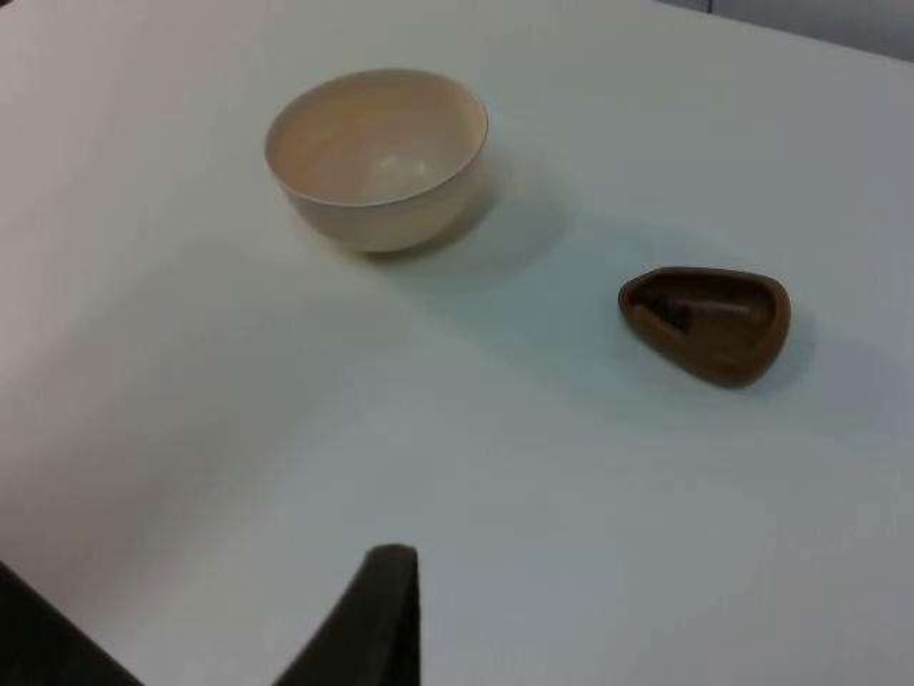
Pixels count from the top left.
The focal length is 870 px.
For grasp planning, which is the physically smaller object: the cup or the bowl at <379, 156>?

the cup

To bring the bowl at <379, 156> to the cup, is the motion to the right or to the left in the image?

right

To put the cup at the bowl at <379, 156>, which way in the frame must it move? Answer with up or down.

up

